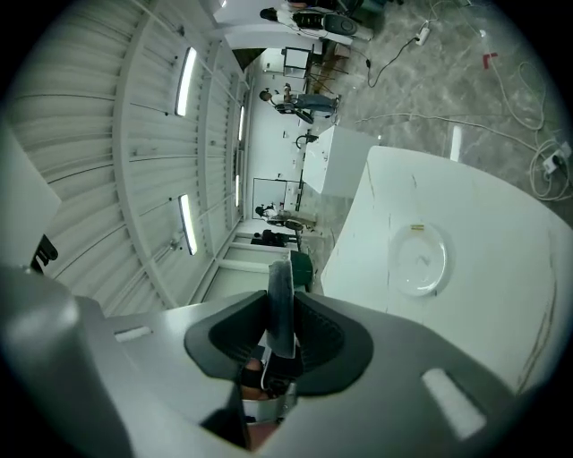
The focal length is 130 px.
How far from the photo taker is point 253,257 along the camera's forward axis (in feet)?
15.463

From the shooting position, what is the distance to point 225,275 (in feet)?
12.661

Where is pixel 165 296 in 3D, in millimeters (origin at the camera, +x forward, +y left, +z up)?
(1799, 2122, -1228)

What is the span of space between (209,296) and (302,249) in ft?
10.784

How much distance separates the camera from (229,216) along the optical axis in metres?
4.986

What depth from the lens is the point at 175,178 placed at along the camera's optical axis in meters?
2.076

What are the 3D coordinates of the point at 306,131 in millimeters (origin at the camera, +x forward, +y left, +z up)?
(4483, -856, 3691)

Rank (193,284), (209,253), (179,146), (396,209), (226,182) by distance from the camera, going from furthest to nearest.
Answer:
(226,182)
(209,253)
(193,284)
(179,146)
(396,209)

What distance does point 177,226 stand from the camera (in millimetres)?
2356

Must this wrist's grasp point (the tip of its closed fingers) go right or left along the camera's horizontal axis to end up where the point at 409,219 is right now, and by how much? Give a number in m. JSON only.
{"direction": "right", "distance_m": 0.316}

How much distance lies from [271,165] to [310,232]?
117.47 inches

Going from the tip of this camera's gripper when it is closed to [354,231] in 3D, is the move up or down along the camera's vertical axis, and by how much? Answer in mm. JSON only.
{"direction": "up", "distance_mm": 39}

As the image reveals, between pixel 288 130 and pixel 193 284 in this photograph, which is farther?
pixel 288 130

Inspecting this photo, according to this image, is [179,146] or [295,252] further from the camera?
[295,252]

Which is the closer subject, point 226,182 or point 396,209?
point 396,209

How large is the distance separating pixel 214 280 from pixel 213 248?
38.24 inches

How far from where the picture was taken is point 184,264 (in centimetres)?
266.7

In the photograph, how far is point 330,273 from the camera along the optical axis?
2.249 ft

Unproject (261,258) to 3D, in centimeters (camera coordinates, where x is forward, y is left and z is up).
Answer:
(473.4, 79.5, -108.0)

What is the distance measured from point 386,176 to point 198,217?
3461mm

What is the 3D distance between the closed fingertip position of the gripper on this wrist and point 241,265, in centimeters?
435.9

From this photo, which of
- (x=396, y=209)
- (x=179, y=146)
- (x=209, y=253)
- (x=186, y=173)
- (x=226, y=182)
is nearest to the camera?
(x=396, y=209)

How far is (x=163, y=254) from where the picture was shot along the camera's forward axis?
194.9 centimetres

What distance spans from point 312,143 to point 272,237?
11.732 ft

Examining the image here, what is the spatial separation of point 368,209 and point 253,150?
531.4 cm

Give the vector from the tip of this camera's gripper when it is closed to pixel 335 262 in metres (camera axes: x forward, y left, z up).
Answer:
(0.548, -0.267, -0.124)

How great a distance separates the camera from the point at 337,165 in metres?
1.397
